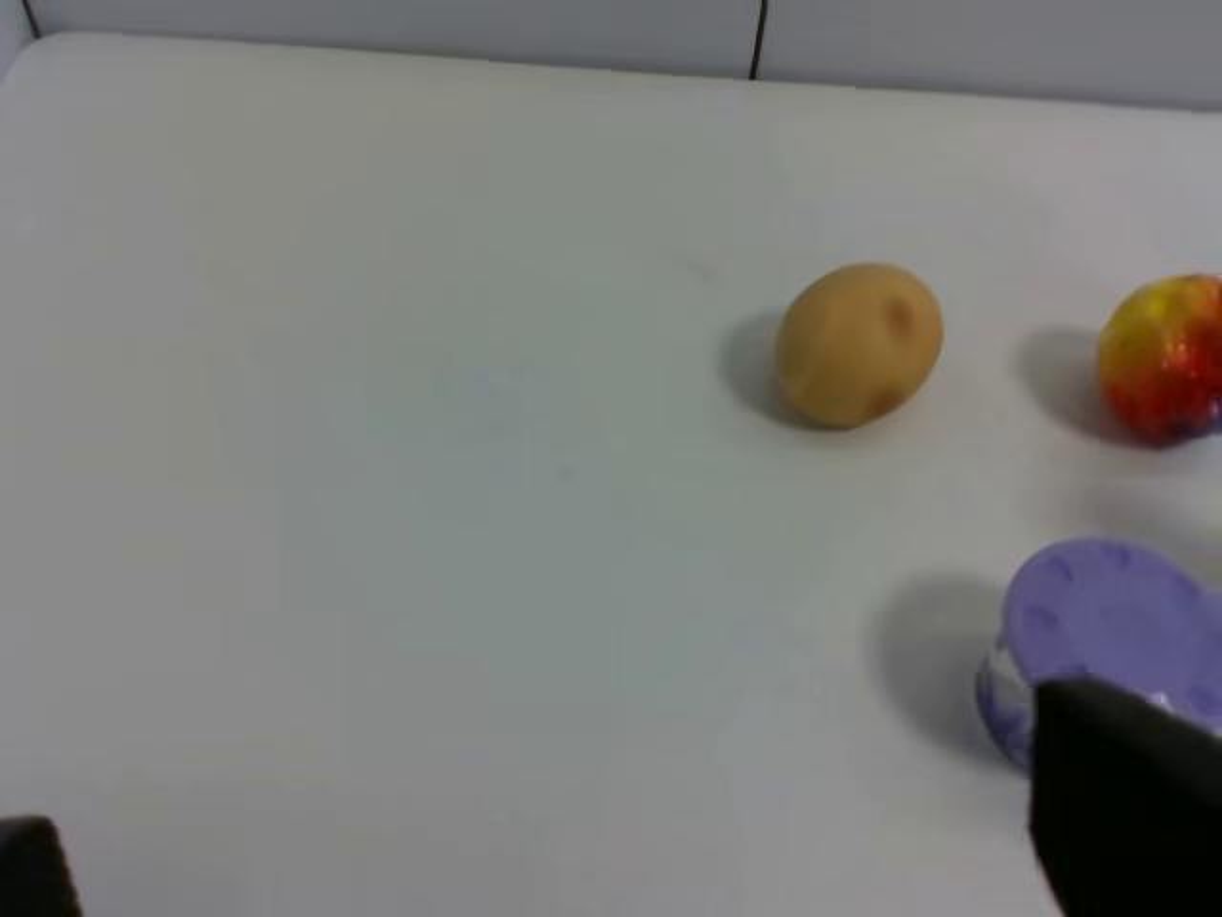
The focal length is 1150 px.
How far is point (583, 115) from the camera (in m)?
0.63
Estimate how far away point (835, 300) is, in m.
0.44
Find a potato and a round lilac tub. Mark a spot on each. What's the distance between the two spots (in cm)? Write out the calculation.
Potato: at (860, 344), depth ≈ 43.7 cm
Round lilac tub: at (1108, 619), depth ≈ 33.1 cm
Offset across the image ≈ 10.1 cm
Depth offset = 43.7 − 33.1 = 10.6 cm
Straight-line distance = √(offset across the image² + depth offset²) = √(10.1² + 10.6²) = 14.6 cm
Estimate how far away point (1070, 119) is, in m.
0.66
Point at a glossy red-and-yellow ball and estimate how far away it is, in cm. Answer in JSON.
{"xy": [1165, 356], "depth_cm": 43.1}
